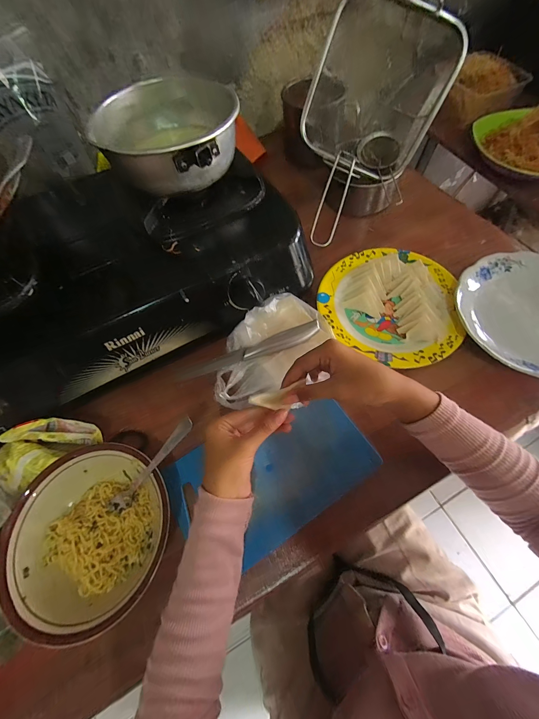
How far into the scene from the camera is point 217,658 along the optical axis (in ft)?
0.836

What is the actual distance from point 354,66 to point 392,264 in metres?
0.644

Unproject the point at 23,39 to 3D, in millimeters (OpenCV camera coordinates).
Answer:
(-364, -475, 424)

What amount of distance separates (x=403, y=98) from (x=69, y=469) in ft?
3.377

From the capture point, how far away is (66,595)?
0.295 metres

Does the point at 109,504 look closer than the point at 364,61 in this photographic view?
Yes

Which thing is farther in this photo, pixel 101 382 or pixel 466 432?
pixel 101 382

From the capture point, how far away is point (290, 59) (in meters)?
0.636

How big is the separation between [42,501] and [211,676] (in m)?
0.248

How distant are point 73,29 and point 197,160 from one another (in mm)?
378

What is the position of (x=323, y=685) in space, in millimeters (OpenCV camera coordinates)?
(57, 346, 304)

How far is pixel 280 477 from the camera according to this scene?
35.2cm

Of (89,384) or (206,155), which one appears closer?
(206,155)

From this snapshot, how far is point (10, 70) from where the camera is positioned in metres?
0.410

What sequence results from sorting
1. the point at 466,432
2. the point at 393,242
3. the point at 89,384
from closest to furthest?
the point at 466,432 → the point at 89,384 → the point at 393,242

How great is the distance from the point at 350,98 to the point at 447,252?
1.927 feet

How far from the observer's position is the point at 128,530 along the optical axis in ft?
1.045

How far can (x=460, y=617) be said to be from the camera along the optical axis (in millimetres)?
355

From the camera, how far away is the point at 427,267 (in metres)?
0.462

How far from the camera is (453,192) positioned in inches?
47.49

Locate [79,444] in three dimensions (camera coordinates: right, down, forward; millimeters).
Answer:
(-258, 116, 389)

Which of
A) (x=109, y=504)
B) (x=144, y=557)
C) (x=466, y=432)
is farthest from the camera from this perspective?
(x=109, y=504)

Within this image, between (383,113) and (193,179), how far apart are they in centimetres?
69.3
